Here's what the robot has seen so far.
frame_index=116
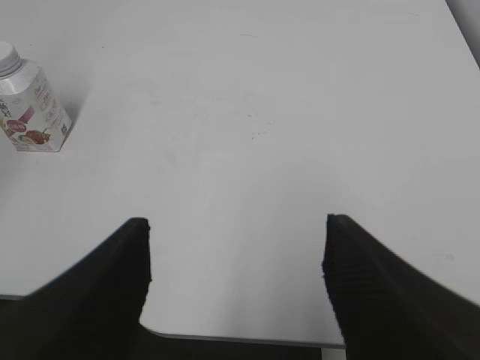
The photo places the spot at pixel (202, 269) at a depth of 352 mm.
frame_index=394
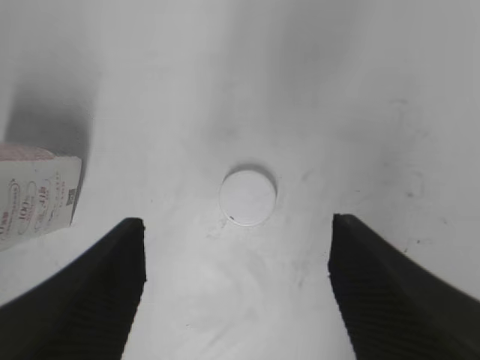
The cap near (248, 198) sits 251 mm from the camera.
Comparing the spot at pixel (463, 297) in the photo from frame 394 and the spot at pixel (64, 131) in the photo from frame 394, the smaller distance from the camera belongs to the spot at pixel (463, 297) in the photo from frame 394.
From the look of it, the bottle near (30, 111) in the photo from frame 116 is 397 mm from the camera.
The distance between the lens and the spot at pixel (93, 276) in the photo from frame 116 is 83 mm.
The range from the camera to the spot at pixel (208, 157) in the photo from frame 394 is 250 mm.
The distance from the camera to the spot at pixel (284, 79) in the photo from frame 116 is 511 mm.
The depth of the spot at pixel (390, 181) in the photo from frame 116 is 407 mm.
